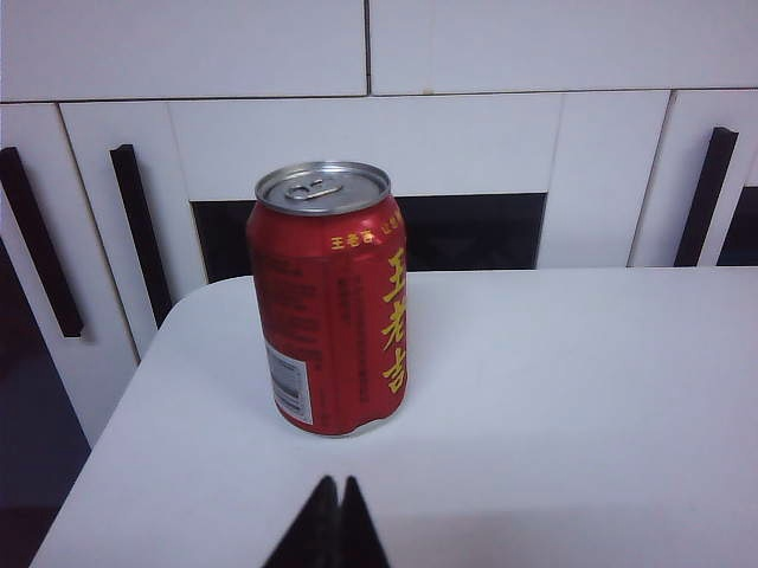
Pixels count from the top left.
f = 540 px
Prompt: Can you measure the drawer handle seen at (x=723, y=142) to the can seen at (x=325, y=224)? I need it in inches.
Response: about 12in

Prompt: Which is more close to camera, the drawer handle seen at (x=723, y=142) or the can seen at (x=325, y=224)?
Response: the can

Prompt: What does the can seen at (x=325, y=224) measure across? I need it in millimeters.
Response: about 61mm

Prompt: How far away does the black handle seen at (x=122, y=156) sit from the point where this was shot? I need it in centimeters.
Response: about 35cm

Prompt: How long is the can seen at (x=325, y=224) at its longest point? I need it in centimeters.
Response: about 12cm

